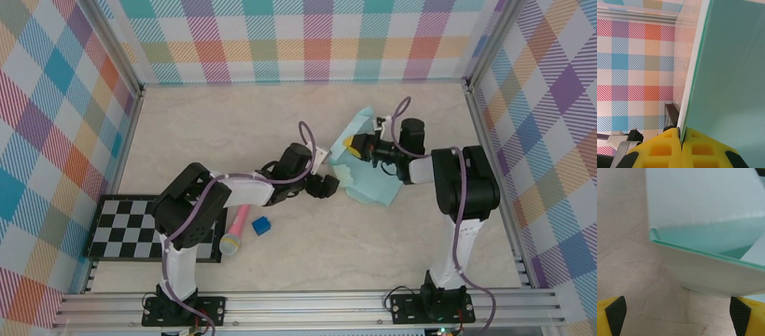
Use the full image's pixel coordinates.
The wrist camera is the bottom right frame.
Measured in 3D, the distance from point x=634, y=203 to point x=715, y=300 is 14cm.
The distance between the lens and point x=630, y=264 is 13cm.
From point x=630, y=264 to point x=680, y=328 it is 7cm.
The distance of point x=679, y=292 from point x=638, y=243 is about 6cm.
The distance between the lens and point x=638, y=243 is 14cm.
